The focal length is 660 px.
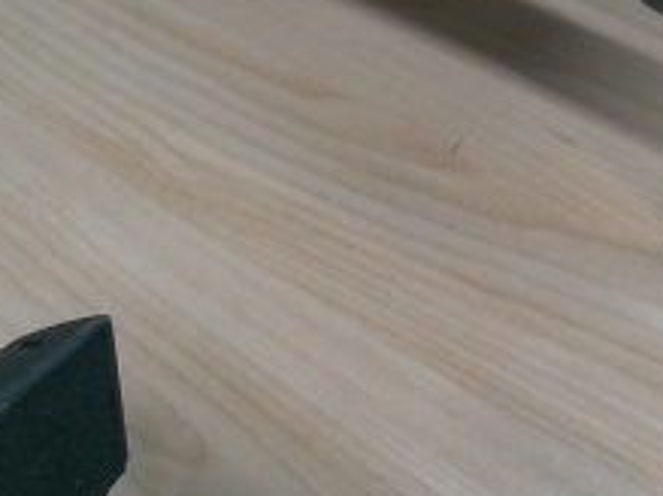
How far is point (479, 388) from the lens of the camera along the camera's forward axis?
9.9 cm

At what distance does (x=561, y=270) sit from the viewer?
0.405 ft

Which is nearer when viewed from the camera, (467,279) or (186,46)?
(467,279)

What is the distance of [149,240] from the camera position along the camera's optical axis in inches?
4.28

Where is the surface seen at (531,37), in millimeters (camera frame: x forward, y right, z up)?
(198, 60, 63)

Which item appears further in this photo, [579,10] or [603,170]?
[579,10]

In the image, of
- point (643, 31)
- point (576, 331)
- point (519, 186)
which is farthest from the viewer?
point (643, 31)

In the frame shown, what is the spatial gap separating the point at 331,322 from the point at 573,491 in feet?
0.14

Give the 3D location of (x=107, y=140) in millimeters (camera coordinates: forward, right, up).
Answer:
(125, -41, 19)

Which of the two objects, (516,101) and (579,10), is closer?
(516,101)

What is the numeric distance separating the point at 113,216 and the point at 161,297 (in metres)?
0.02

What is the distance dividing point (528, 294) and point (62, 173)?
0.275 feet

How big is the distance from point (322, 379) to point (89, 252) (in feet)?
0.14

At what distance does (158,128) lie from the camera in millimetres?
130

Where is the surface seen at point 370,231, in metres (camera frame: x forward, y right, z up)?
(0.121, 0.007, 0.003)

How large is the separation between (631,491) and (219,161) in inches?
3.54

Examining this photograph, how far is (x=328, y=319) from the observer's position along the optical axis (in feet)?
0.34

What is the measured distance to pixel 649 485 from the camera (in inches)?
3.62

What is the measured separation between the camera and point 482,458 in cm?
9.1

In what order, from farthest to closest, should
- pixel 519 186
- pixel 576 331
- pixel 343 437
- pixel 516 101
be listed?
1. pixel 516 101
2. pixel 519 186
3. pixel 576 331
4. pixel 343 437

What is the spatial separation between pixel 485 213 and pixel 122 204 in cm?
6.8

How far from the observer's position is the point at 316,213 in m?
0.12

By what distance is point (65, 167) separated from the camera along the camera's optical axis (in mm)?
117
